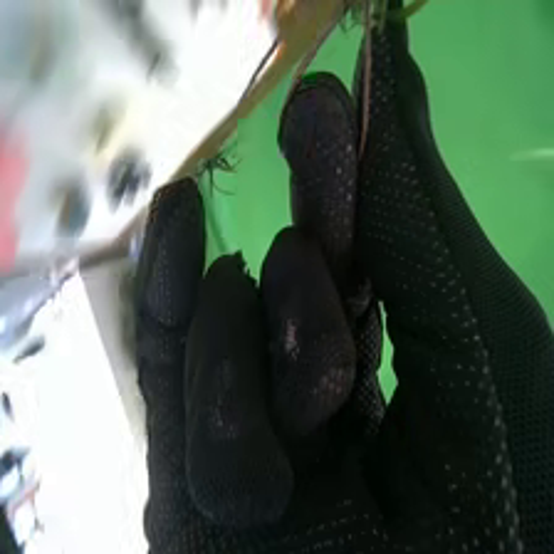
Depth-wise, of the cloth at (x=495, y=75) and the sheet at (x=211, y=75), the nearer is the sheet.
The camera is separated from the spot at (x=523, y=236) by 998 millimetres.
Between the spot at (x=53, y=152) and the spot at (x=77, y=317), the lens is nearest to the spot at (x=53, y=152).
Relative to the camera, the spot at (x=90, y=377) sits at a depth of 2556 millimetres.
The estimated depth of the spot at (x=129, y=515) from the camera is 2662 millimetres.
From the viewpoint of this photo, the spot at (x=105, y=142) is 254 millimetres away.
